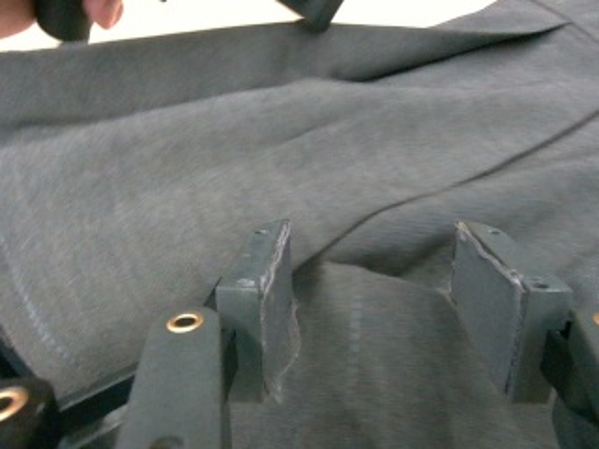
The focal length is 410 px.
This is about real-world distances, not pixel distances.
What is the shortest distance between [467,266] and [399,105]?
0.118 m

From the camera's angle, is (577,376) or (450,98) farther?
(450,98)

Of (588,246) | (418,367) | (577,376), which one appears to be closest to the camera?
(577,376)

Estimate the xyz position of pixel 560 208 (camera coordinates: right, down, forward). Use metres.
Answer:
(0.110, -0.007, 0.161)

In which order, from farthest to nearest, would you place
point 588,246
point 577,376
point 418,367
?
point 588,246, point 418,367, point 577,376

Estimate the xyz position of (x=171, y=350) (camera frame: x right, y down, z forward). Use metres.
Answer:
(-0.019, 0.019, 0.063)

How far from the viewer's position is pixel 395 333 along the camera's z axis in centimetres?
12.1

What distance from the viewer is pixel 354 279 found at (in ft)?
0.454

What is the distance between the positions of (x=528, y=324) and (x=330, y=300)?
72 millimetres

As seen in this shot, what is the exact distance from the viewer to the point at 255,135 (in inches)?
7.03

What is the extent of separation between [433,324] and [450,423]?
30 millimetres

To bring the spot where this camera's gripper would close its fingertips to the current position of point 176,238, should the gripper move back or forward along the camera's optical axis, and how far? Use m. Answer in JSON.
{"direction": "forward", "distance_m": 0.031}

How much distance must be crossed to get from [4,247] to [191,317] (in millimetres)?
94

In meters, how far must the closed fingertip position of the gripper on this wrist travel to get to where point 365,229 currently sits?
0.046

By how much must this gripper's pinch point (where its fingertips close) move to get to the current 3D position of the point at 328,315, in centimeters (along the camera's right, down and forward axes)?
(-1.0, 2.0, 1.8)

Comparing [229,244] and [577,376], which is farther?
[229,244]

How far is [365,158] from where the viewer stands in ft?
0.578

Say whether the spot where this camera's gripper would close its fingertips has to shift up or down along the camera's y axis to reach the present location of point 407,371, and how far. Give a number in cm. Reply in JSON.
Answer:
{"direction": "down", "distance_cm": 3.3}

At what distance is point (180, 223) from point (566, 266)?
0.146 metres

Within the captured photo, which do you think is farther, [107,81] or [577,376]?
[107,81]

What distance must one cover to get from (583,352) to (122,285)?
11.8cm

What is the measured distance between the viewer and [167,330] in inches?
2.69

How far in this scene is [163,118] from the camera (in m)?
0.177

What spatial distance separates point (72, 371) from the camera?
10.9 centimetres

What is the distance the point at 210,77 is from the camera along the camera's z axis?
0.194 m

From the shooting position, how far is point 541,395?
0.072m

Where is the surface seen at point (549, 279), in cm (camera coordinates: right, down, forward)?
(4.5, 1.0, 6.9)
